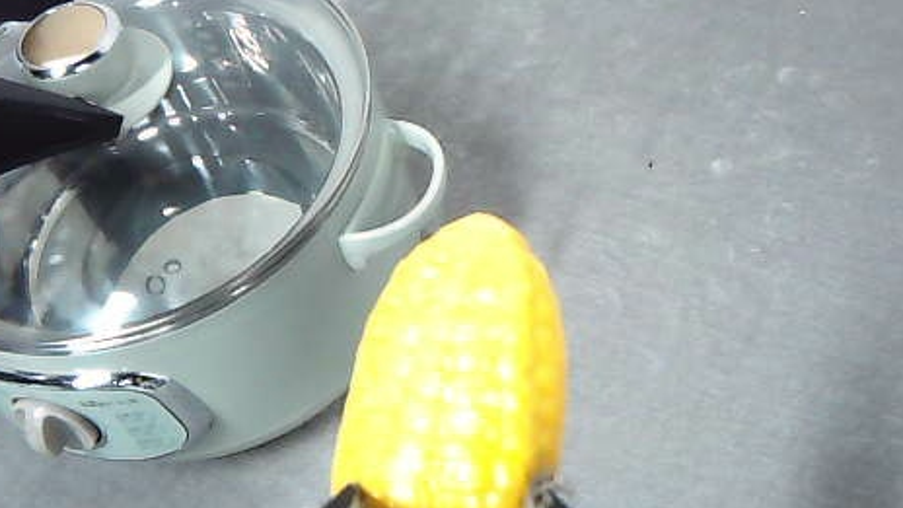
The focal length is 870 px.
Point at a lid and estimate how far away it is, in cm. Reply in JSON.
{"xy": [117, 242], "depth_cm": 50.3}
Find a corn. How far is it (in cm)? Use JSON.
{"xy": [454, 407], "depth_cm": 12.4}
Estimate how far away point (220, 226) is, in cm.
50.7
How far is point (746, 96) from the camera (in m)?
0.540
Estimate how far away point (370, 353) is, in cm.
13.5
